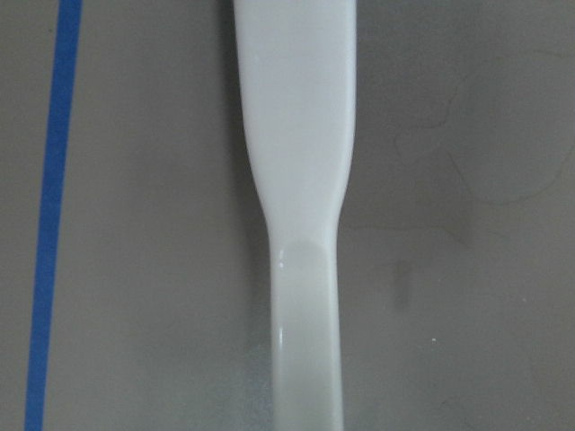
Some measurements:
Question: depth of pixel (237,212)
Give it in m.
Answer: 0.200 metres from the camera.

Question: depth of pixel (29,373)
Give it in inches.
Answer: It's about 8.7 inches away.

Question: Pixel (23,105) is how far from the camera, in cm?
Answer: Looks like 19.1 centimetres.

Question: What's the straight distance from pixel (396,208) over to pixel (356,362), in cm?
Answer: My estimate is 8.3 centimetres.

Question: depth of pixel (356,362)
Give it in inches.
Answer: It's roughly 8.5 inches from the lens.

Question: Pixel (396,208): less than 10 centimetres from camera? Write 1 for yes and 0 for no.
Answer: 0

